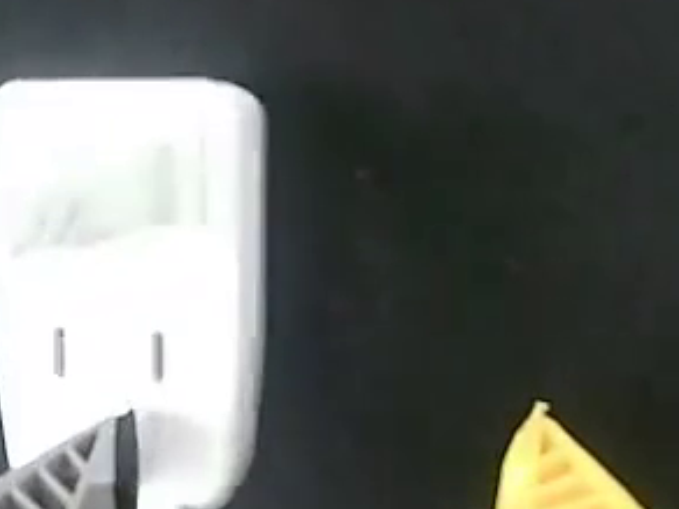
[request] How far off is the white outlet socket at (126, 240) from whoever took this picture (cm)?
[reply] The white outlet socket at (126, 240) sits about 12.4 centimetres away.
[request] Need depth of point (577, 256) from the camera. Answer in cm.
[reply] I'd say 14.1 centimetres.
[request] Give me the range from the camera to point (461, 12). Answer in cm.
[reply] Estimated at 13.9 centimetres.
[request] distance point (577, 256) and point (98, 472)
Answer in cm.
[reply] Just about 6.7 centimetres.
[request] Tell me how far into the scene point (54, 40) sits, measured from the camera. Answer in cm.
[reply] Roughly 13.7 centimetres from the viewpoint.
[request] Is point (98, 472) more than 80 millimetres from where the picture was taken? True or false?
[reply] true
